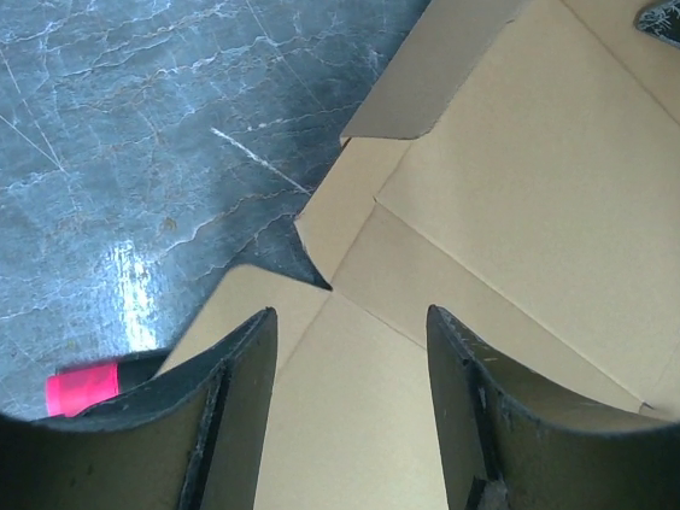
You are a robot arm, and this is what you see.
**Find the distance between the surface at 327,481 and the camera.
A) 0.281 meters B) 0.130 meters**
A)

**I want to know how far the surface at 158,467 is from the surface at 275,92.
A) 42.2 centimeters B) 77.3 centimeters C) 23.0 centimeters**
C)

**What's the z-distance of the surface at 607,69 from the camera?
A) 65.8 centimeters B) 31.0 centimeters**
B)

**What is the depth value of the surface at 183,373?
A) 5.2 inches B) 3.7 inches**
B)

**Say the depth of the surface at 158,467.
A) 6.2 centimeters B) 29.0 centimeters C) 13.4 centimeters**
A)

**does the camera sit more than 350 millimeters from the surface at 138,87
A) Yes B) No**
B)

